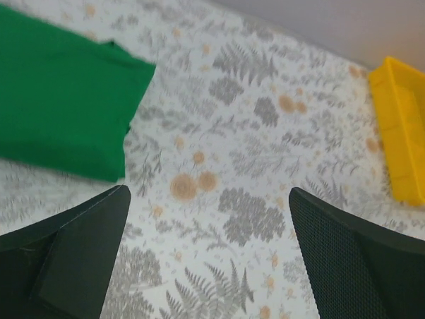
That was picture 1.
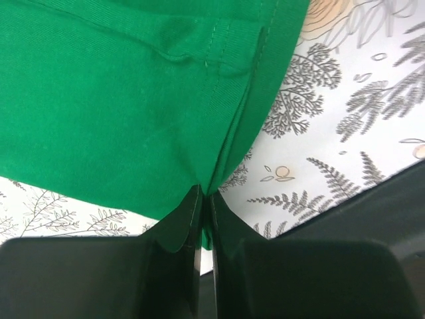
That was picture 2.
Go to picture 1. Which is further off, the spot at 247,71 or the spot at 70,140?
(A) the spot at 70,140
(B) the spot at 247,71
(B) the spot at 247,71
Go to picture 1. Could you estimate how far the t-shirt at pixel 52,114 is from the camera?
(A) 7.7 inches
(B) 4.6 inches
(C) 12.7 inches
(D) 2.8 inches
(C) 12.7 inches
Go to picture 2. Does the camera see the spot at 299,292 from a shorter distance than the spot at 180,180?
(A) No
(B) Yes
(B) Yes
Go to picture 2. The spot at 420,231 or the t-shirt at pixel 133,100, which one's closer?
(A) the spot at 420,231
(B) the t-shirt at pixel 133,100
(B) the t-shirt at pixel 133,100
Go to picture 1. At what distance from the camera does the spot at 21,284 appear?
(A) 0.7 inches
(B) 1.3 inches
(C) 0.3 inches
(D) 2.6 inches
(D) 2.6 inches
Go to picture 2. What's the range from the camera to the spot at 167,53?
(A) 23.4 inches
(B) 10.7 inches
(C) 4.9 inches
(C) 4.9 inches
